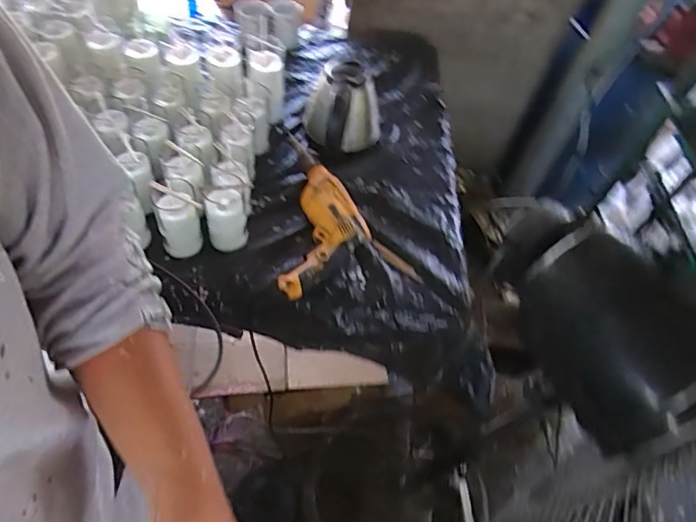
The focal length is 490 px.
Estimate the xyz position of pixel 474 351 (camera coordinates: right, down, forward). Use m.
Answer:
(0.211, 0.151, 0.863)

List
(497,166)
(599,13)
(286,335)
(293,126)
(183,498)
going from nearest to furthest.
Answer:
(183,498)
(286,335)
(293,126)
(599,13)
(497,166)

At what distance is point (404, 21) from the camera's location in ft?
4.256

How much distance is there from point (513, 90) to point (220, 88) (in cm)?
91.9

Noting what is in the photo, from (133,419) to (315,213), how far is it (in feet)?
1.810

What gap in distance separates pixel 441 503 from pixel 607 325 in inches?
38.41

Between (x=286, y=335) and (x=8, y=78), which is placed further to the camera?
(x=286, y=335)

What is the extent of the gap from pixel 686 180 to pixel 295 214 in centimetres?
96.1

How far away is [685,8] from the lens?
4.087 feet

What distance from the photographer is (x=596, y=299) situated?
0.427 metres

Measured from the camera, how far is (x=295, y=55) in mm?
1138

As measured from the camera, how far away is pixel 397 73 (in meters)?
1.162

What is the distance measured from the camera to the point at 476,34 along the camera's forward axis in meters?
1.304

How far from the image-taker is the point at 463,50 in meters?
1.356

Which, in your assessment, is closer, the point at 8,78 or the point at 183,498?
the point at 8,78

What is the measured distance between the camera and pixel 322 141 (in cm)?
98.6

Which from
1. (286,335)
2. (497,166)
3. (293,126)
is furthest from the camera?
(497,166)

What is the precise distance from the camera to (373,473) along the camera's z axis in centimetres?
128.4

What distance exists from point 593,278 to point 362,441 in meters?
1.017

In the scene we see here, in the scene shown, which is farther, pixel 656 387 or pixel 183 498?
pixel 656 387

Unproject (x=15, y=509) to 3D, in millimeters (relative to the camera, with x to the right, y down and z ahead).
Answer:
(-201, 149, 297)

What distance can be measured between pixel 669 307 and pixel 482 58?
1.146 metres

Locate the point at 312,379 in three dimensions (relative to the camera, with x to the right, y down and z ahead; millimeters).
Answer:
(-88, 281, 1196)
